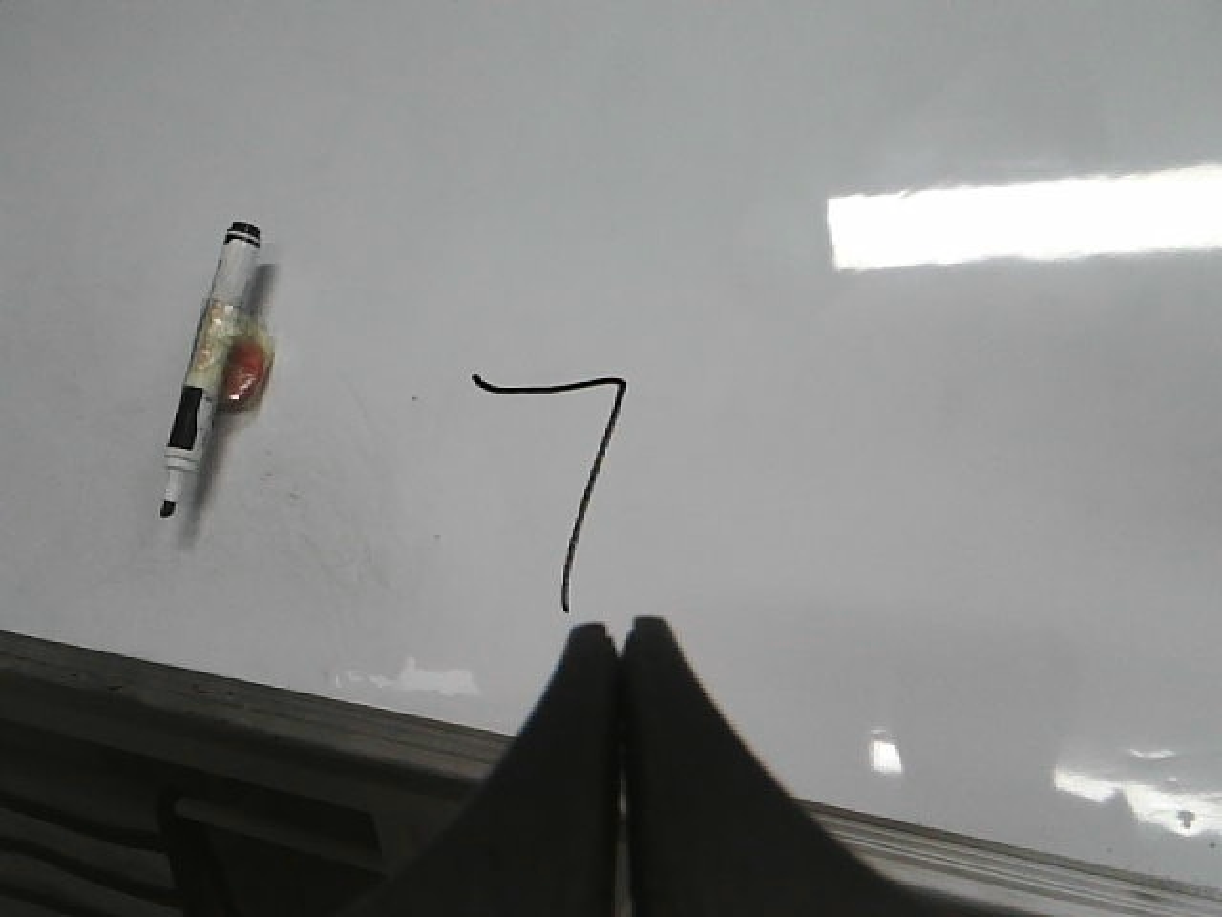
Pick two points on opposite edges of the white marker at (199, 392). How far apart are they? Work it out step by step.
Physical span ~ 13.5 cm
Edges: (166, 517), (246, 224)
Span in the image = sqrt((246 - 166)**2 + (517 - 224)**2) = 304 px
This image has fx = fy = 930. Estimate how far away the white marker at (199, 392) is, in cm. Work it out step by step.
Depth = focal length * physical span / span in the image = 930 * 13.5 / 304 = 41.3 cm
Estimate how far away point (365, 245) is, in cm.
43.2
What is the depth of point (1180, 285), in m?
0.300
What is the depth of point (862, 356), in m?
0.333
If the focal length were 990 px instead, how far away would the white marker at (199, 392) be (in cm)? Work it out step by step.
Depth = focal length * physical span / span in the image = 990 * 13.5 / 304 = 44.0 cm
